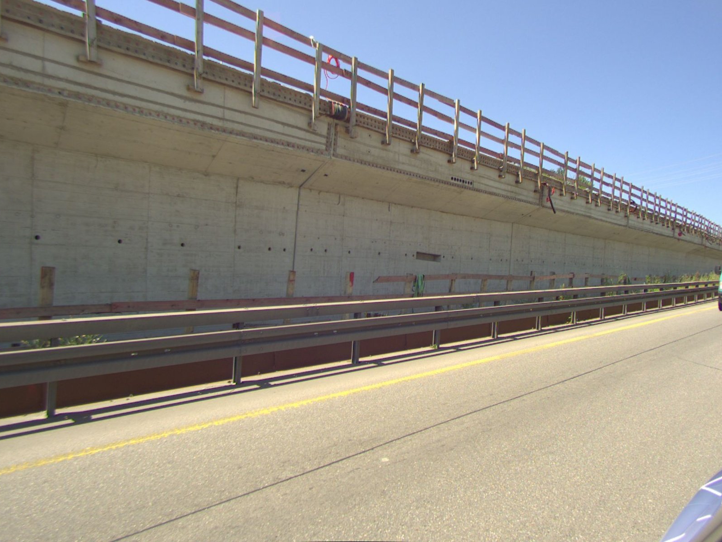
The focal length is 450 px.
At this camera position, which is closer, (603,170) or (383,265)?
(383,265)

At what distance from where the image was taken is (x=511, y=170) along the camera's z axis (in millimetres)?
14790

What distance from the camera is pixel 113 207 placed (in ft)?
25.8

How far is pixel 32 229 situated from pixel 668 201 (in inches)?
1274

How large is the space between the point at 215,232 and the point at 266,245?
1232mm

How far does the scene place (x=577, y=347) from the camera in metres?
8.44

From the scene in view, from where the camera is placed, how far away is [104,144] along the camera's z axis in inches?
296

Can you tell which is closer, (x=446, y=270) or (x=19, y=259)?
(x=19, y=259)

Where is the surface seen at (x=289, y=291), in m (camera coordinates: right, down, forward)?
(-1.68, 0.47, 10.46)

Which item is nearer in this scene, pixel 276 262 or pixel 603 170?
pixel 276 262

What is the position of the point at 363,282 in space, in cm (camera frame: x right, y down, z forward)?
(8, 30, 1206)

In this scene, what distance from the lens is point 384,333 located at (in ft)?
22.8

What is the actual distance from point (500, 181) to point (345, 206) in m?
5.85

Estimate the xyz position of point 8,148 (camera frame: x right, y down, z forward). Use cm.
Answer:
(-545, -181, 684)

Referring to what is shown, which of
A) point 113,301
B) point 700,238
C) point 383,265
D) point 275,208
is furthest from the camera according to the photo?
point 700,238

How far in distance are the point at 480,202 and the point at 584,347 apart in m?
7.04

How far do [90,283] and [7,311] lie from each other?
75.6 inches

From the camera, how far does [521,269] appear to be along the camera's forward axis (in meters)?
17.8

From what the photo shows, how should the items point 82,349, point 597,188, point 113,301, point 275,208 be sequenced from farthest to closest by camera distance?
1. point 597,188
2. point 275,208
3. point 113,301
4. point 82,349

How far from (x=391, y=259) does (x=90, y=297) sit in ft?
24.7

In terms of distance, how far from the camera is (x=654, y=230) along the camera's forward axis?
86.9ft

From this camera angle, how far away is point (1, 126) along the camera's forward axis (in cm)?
661

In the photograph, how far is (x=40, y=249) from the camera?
7.20 metres
